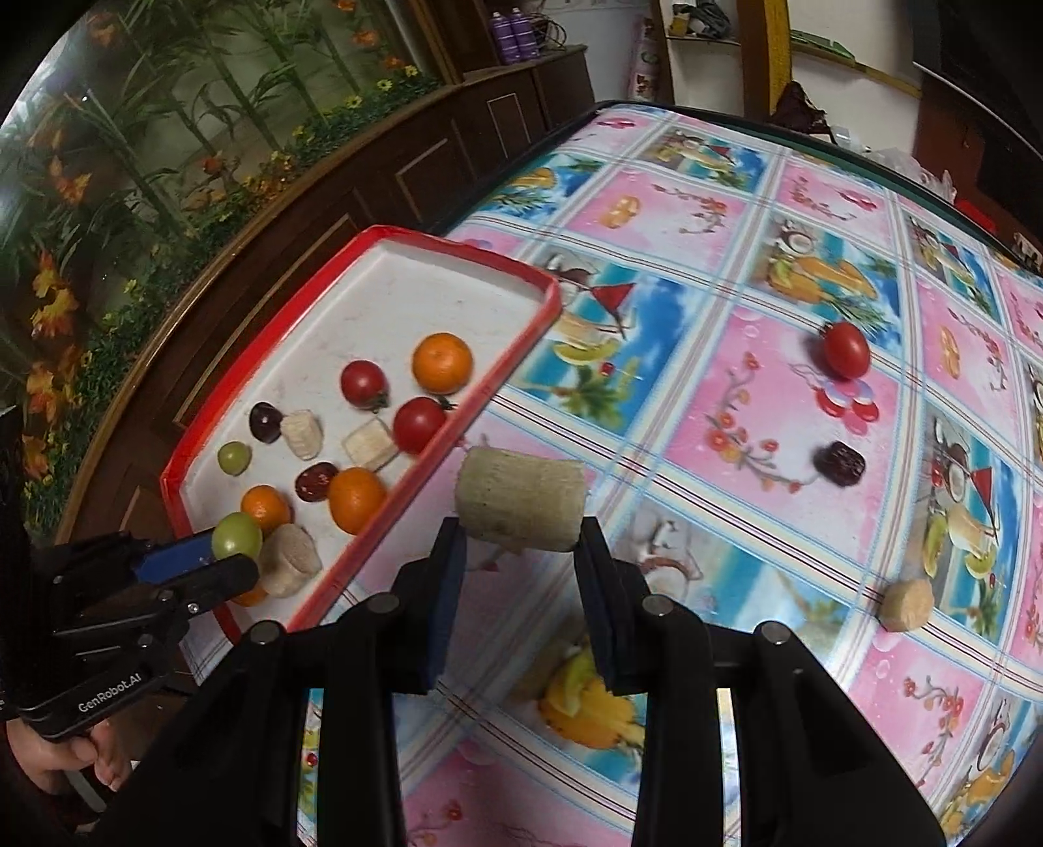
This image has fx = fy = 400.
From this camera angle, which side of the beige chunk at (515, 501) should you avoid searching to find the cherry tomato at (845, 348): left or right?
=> Left.
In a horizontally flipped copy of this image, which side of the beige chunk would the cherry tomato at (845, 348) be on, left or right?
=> Left.
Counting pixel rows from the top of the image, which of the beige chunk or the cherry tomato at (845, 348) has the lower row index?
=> The cherry tomato.
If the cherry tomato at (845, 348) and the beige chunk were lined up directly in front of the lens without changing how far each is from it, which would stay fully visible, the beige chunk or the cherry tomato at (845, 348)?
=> The beige chunk.
